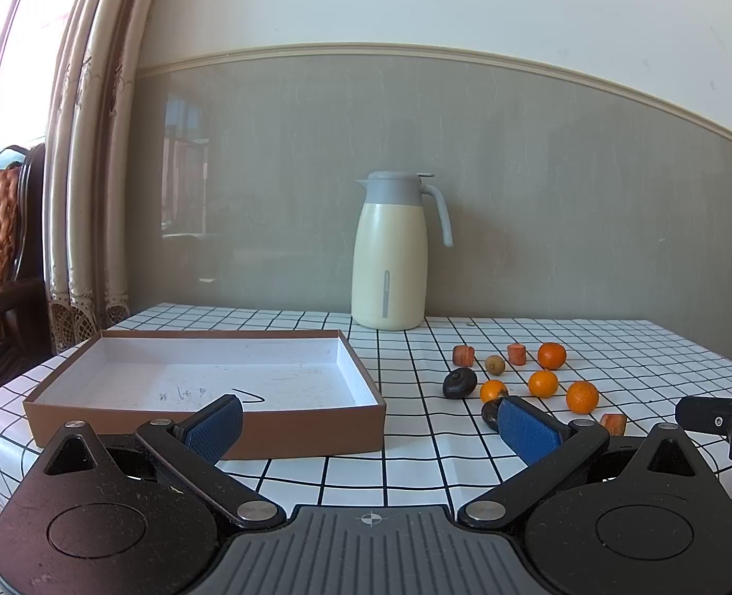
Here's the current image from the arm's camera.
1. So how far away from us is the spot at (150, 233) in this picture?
Approximately 78.2 centimetres
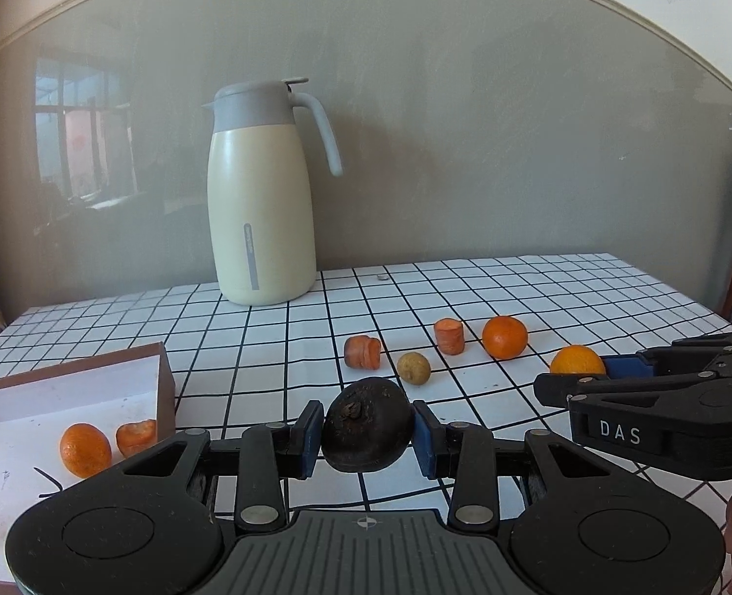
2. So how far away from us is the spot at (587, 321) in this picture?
Approximately 38.2 centimetres
